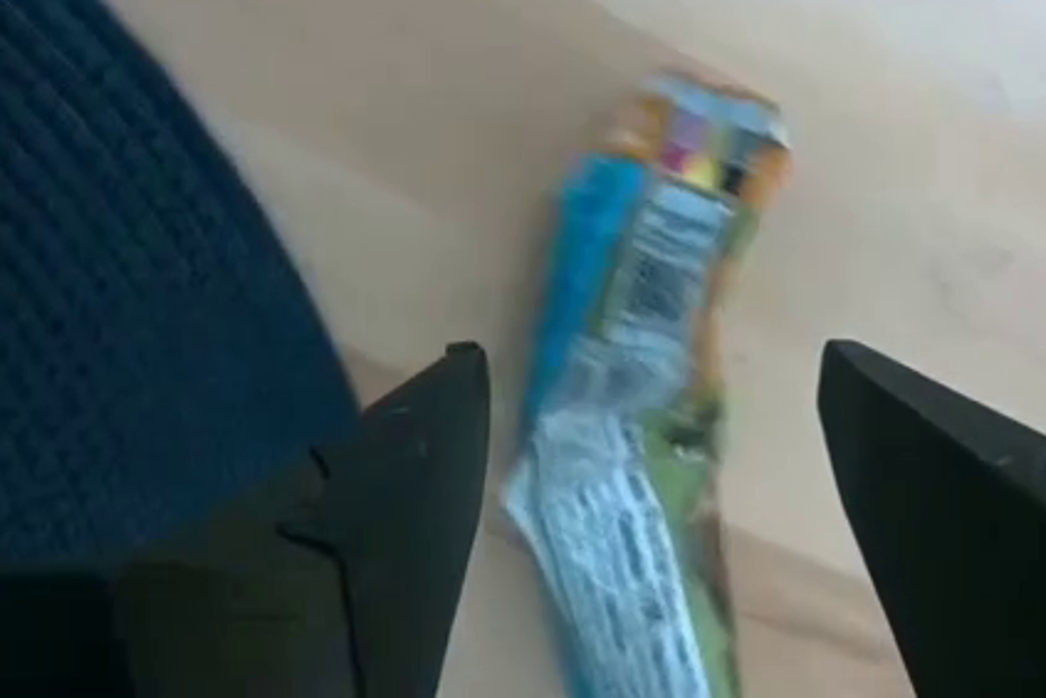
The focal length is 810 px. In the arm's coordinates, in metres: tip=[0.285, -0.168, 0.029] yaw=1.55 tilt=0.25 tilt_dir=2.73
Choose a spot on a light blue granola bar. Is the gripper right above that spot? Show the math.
Light blue granola bar: at (629, 389)
Going straight down, the gripper lands at: (654, 350)
Gap right in the image ≈ -0.004 m
Gap up in the image ≈ -0.007 m
Image right, in the arm's axes = (cos(yaw), sin(yaw)) = (cos(1.55), sin(1.55)) = (0.021, 1.000)
Image up, in the arm's axes = (-sin(yaw), cos(yaw)) = (-1.000, 0.021)
Move = gap right × image right + gap up × image up = -0.004 × (0.021, 1.000) + (-0.007) × (-1.000, 0.021) = (0.007, -0.004) m
New position = tip + move = (0.285, -0.168) + (0.007, -0.004) = (0.292, -0.172) m
Distance to move = √(0.007² + (-0.004)²) = 0.008 m
Lined up (within 0.02 m)? 0.008 < 0.02, so yes
